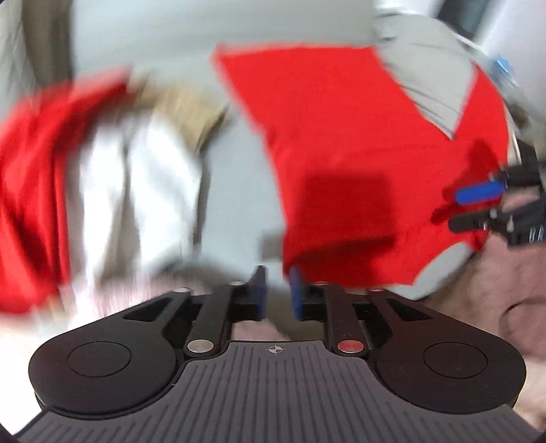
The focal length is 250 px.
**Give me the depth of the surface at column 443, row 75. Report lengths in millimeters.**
457 millimeters

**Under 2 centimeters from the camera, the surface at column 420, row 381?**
no

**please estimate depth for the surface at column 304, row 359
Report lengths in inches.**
2.3 inches

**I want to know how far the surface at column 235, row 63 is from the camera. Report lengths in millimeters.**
459 millimeters

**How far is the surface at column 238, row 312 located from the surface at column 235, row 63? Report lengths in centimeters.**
52.1 centimeters

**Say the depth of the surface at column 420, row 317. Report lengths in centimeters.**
7.4 centimeters

